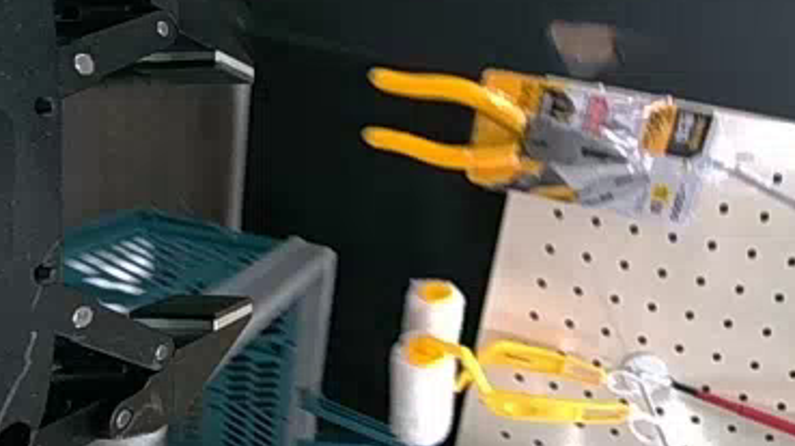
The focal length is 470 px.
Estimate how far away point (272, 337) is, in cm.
33.7
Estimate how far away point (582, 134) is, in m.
0.266
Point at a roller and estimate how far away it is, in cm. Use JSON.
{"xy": [427, 386], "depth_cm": 30.3}
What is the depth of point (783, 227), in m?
0.341
